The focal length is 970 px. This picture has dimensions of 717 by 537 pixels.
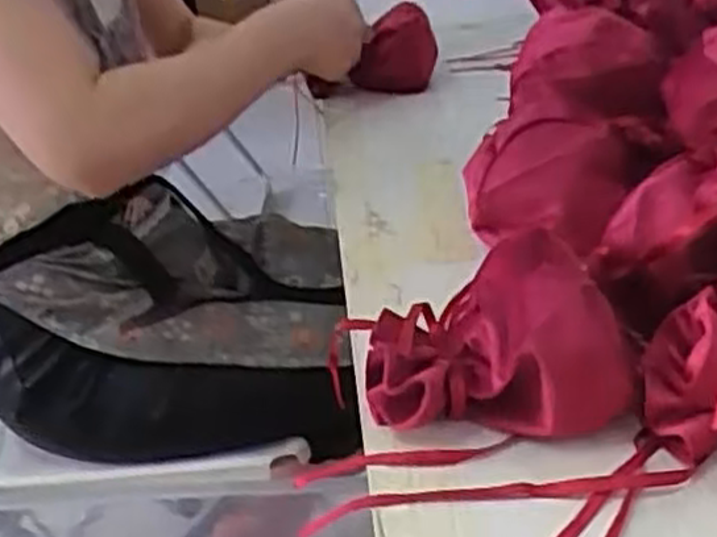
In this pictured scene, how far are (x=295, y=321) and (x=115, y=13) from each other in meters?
0.343

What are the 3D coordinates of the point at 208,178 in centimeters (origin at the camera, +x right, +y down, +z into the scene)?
(-43.1, -26.0, 283.4)

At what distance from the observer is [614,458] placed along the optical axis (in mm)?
433

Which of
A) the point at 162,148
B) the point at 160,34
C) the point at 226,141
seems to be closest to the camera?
the point at 162,148

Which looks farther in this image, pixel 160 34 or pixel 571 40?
pixel 160 34

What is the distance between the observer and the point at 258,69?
3.285 ft

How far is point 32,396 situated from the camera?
0.961 m

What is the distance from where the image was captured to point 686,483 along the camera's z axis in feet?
1.361

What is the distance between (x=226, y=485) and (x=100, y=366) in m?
0.168

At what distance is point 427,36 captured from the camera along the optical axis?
91.3cm

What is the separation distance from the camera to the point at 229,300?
1015 mm

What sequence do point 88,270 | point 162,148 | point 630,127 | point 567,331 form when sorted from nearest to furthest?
point 567,331, point 630,127, point 162,148, point 88,270

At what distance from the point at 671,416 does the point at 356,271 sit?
246 millimetres

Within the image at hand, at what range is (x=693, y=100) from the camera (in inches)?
22.85

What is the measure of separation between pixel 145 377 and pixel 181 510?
13.9 cm

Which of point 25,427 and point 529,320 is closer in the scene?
point 529,320

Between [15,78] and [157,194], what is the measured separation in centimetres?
26.2

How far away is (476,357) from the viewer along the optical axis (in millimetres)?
466

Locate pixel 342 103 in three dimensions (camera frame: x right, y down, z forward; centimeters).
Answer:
(-1.6, -16.4, 97.3)

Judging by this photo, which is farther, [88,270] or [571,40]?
[88,270]

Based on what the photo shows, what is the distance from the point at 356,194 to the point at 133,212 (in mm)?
342

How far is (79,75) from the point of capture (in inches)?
30.08

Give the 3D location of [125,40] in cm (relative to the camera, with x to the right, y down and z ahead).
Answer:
(-22.1, -21.7, 94.0)
